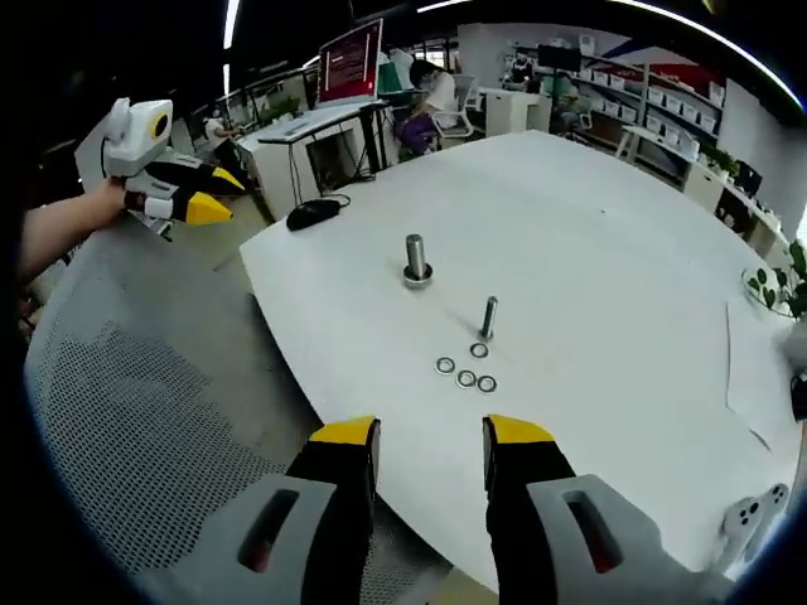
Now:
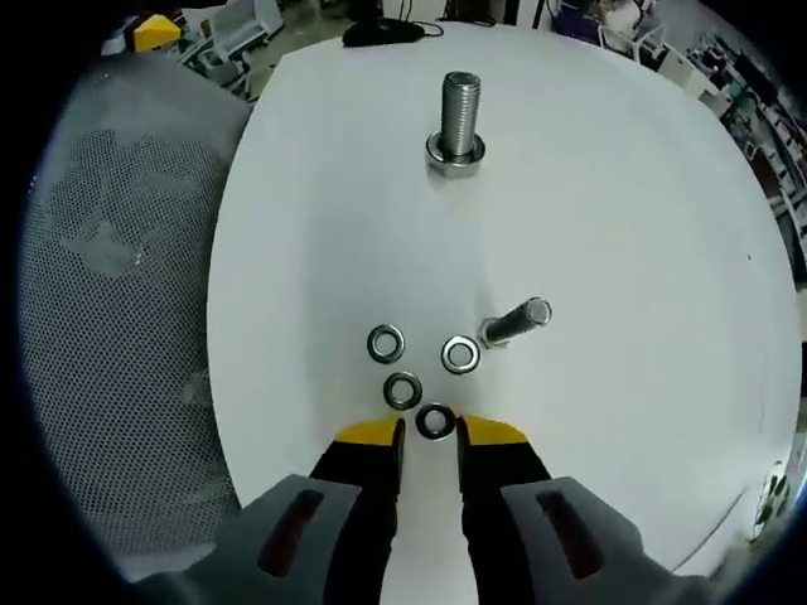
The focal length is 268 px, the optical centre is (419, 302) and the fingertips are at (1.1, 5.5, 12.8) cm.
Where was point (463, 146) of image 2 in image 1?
[422, 271]
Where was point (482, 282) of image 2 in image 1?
[465, 321]
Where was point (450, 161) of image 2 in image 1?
[419, 280]
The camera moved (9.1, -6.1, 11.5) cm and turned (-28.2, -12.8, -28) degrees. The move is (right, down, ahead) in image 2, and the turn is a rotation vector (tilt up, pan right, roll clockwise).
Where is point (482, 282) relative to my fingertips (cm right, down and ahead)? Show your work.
In image 1: (465, 321)
Lens distortion: small
With the camera's turn undone = (465, 321) rotated by (28.2, 12.8, 28) degrees = (553, 224)
Parallax in x = 553 − 482 = 71 px
Pixels from centre = 553 − 419 = 134 px
Depth = (focal length × move right − pixels from centre × move ahead) / parallax = (268 × 9.1 − 134 × 11.5) / 71 = (2438.8 − 1541) / 71 = 897.8 / 71 = 12.6 cm
Right of the camera = (x − centre x) × depth / focal length = (482 − 419) × 12.6 / 268 = 3.0 cm
Down from the camera = (y − centre y) × depth / focal length = (282 − 302) × 12.6 / 268 = -0.9 cm
From the fingertips = (right, down, depth) − fingertips = (3.0, -0.9, 12.6) − (1.1, 5.5, 12.8) = (1.9, -6.4, -0.2) cm
Between the fingers? no
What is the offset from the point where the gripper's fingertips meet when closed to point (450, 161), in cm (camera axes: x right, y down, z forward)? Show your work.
In image 1: (419, 280)
Lens distortion: small
With the camera's turn undone = (419, 280) rotated by (28.2, 12.8, 28) degrees = (534, 151)
Parallax in x = 534 − 450 = 84 px
Pixels from centre = 534 − 419 = 115 px
Depth = (focal length × move right − pixels from centre × move ahead) / parallax = (268 × 9.1 − 115 × 11.5) / 84 = (2438.8 − 1322.5) / 84 = 1116.3 / 84 = 13.3 cm
Right of the camera ≈ 1.7 cm
Down from the camera ≈ -7.8 cm
From the fingertips = (right, down, depth) − fingertips = (1.7, -7.8, 13.3) − (1.1, 5.5, 12.8) = (0.6, -13.3, 0.5) cm
Between the fingers? no
